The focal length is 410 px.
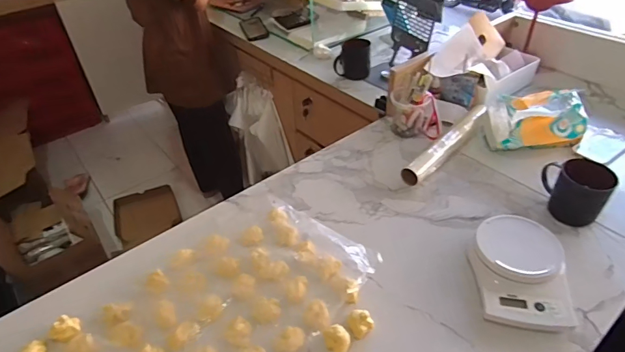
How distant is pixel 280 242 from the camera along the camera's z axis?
2.301 ft

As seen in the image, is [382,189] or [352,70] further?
[352,70]

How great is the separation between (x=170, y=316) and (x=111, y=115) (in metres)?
2.174

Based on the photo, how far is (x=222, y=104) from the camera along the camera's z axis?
1.605 meters

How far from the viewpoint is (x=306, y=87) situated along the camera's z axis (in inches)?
50.12

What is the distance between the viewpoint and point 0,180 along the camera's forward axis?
1702 millimetres

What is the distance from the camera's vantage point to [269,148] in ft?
4.810

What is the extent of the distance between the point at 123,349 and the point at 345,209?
42.3 centimetres

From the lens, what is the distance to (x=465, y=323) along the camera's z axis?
0.576 metres

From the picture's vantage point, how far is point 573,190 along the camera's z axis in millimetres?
683

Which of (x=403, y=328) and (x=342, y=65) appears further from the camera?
(x=342, y=65)

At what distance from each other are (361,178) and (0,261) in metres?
1.356

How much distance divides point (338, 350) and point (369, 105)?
67.0 cm

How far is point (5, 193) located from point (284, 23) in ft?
4.457

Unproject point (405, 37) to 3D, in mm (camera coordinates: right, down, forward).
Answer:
(265, -392, 1152)

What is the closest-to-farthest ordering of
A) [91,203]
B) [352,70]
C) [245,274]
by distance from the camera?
[245,274] → [352,70] → [91,203]

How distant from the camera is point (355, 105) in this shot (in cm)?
110.5

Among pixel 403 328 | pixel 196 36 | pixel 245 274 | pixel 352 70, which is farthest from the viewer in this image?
pixel 196 36

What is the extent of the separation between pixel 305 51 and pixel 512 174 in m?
0.758

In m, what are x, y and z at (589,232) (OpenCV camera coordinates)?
(0.475, 0.097, 0.697)

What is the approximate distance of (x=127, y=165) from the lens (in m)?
2.188

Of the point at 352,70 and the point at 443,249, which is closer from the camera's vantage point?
the point at 443,249

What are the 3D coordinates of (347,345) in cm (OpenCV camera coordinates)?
(4.9, 23.1, 55.7)
